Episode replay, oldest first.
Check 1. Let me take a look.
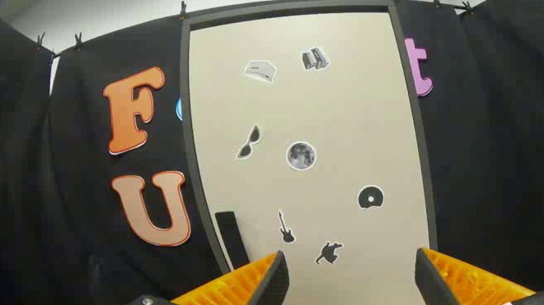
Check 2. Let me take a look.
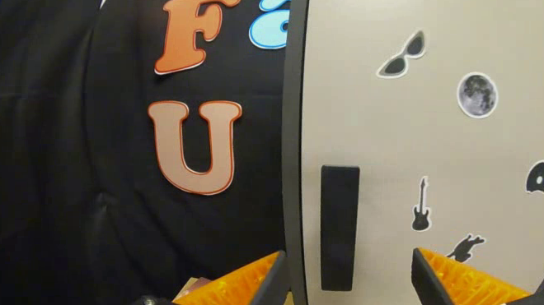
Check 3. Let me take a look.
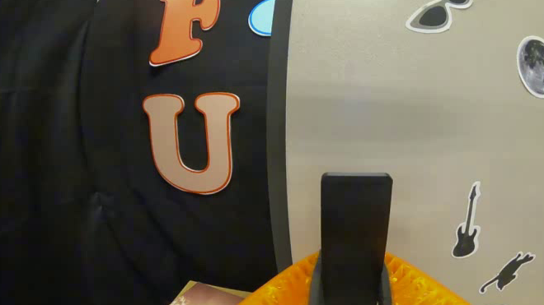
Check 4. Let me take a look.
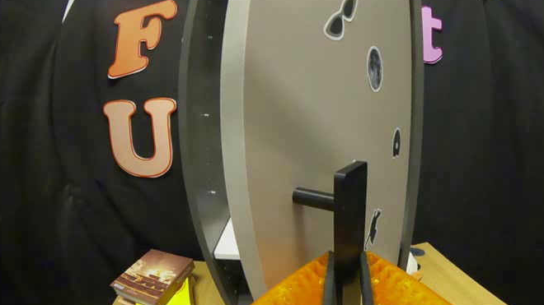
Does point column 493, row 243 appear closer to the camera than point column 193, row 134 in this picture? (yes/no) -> no
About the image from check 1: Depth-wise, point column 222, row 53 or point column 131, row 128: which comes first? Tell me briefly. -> Pretty sure it's point column 222, row 53.
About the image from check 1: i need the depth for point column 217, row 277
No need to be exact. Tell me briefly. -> Maybe 856 millimetres.
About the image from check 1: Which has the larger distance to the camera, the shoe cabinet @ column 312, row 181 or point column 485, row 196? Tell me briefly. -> Point column 485, row 196, by depth.
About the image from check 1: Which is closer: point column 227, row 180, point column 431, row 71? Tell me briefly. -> Point column 227, row 180 is nearer.
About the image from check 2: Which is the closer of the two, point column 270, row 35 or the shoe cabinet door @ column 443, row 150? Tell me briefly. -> The closer one is the shoe cabinet door @ column 443, row 150.
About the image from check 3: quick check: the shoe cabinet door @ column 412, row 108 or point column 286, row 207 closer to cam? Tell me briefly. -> The shoe cabinet door @ column 412, row 108 is closest.
